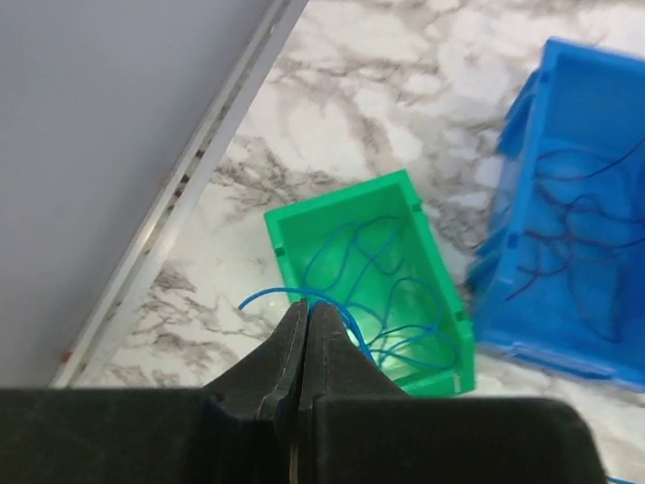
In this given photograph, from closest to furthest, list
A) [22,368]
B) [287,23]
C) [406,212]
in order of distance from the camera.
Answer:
[406,212]
[22,368]
[287,23]

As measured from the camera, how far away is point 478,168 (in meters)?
0.441

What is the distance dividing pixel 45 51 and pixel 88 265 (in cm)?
19.2

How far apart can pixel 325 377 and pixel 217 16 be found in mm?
475

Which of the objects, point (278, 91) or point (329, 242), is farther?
point (278, 91)

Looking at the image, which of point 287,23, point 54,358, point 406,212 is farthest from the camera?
point 287,23

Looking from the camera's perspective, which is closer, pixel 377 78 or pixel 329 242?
pixel 329 242

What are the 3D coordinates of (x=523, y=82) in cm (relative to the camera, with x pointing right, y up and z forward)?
(20.9, 16.6, 46.6)

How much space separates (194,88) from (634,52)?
46.5 cm

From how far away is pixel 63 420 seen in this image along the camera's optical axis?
0.104ft

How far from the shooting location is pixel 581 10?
488 mm

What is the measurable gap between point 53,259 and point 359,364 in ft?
1.215

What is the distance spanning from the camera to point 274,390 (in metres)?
0.077

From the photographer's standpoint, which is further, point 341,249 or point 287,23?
point 287,23

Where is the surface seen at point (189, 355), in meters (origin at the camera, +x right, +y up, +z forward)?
(-0.119, -0.102, 0.405)

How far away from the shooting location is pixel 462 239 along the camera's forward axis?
42.2 cm

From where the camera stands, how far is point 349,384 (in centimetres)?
8.0

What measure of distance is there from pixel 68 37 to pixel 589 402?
1.624 feet

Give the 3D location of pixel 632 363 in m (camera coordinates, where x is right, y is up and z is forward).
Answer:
(0.248, -0.097, 0.347)

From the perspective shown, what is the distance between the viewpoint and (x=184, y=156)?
49.0 cm

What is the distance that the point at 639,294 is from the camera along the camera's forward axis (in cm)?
36.6

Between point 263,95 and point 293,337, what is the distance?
413 mm

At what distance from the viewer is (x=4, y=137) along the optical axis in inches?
11.75
